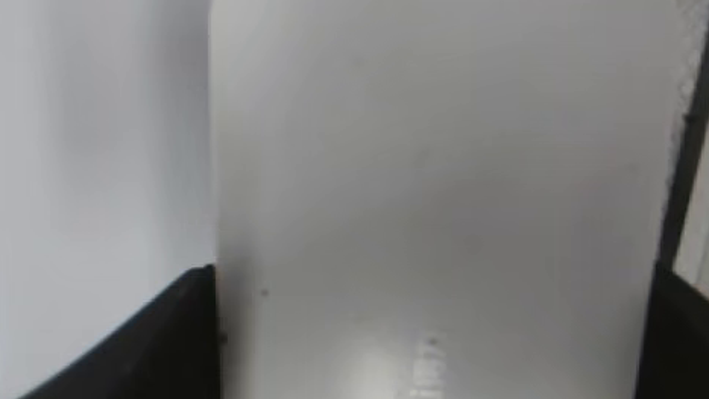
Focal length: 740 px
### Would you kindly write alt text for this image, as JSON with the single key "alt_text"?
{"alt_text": "Blurry close-up of a smooth, light grey object with small dark specks, with dark shapes in both lower corners"}

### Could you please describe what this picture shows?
It is a blurry close-up of a plain, pale grey surface with a few small dark specks, filling the middle of the view between dark shapes at the lower left and lower right.

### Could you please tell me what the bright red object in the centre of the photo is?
The large object in the centre is actually pale grey rather than bright red, and it's too blurry to say what it is.

### How far is it from the fingertips to the point seen at (438, 155)?
approximately 3.6 cm

